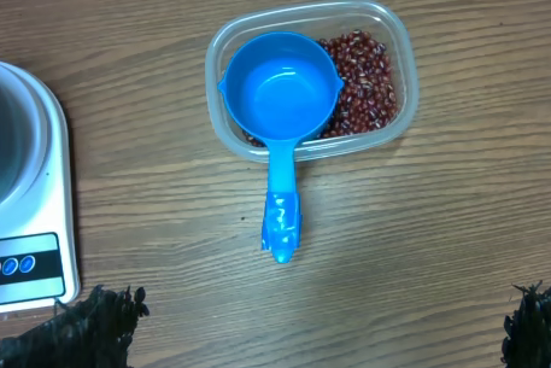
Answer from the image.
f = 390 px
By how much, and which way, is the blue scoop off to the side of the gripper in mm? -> 42 mm left
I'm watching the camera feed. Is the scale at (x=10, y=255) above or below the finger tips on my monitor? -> above
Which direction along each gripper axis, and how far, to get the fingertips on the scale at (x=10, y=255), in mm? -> 270 mm left, then 131 mm down, then 195 mm forward
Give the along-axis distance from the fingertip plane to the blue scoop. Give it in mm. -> 263 mm
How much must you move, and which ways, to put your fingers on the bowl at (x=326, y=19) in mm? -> 3 mm left, then 50 mm up, then 262 mm forward
